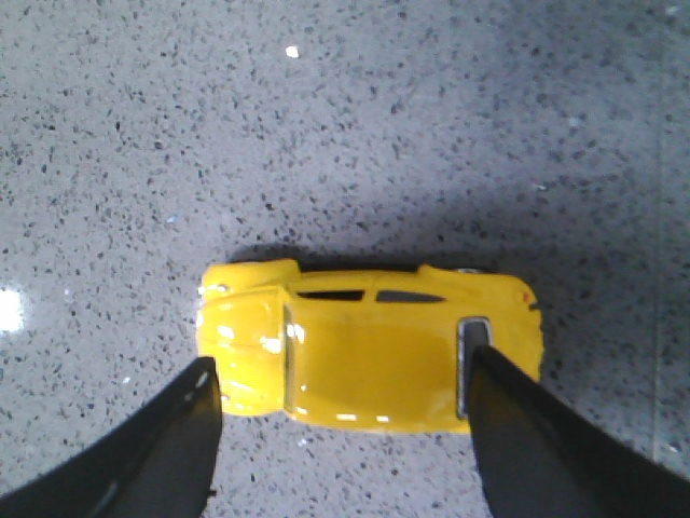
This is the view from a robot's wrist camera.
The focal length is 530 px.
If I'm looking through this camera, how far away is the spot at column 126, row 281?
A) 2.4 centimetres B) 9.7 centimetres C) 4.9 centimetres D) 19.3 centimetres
D)

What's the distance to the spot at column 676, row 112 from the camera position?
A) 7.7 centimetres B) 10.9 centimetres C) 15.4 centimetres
C)

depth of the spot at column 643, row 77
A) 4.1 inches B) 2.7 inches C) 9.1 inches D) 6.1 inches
D)

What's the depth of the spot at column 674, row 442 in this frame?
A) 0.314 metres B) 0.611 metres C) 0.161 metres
C)

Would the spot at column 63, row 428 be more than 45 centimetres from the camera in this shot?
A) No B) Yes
A)

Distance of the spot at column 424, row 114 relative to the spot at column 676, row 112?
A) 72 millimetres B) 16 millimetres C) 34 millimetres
A)

